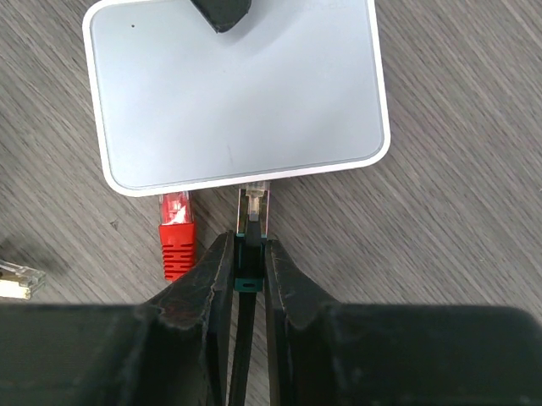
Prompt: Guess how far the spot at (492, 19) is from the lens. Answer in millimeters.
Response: ~163 millimeters

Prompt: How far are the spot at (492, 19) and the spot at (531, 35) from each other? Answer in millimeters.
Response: ~19 millimeters

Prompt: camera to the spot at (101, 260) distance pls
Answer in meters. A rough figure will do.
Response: ~0.15 meters

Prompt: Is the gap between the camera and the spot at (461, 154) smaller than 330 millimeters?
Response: yes

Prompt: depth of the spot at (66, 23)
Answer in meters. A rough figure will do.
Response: ~0.14 meters

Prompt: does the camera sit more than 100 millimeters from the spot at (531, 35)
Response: yes

